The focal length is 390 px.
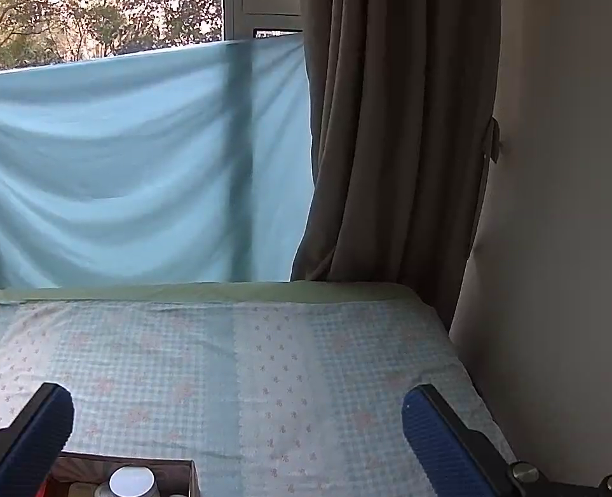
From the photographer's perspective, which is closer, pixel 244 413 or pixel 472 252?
pixel 244 413

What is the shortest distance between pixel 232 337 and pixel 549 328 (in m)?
0.73

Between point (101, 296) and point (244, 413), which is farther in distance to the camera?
point (101, 296)

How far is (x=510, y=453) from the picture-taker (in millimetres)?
623

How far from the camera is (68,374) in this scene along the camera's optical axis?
0.69m

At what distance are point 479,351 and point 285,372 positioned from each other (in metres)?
0.58

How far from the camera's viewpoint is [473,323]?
1.04 metres

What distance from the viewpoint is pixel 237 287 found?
1.01m

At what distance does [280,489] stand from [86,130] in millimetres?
1025

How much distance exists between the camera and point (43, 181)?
982 mm

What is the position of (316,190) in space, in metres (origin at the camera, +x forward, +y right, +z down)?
(0.959, 0.027, -0.142)

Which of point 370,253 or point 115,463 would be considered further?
point 370,253

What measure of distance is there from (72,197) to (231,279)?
58.6 centimetres

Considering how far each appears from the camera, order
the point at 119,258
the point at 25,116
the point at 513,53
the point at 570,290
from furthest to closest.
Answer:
the point at 119,258 > the point at 25,116 > the point at 513,53 > the point at 570,290

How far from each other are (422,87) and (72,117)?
94.0 cm

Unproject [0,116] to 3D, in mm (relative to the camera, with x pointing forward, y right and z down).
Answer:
(853, -885, -427)

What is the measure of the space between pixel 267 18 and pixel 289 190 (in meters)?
0.51

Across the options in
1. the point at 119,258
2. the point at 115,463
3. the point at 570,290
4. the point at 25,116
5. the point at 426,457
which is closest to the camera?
the point at 426,457

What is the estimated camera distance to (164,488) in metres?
0.51

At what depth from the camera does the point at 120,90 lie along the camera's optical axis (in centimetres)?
92.4

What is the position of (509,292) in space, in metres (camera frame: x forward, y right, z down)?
(0.889, 0.522, 0.098)

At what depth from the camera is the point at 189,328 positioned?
0.86 m

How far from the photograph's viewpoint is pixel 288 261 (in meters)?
1.28
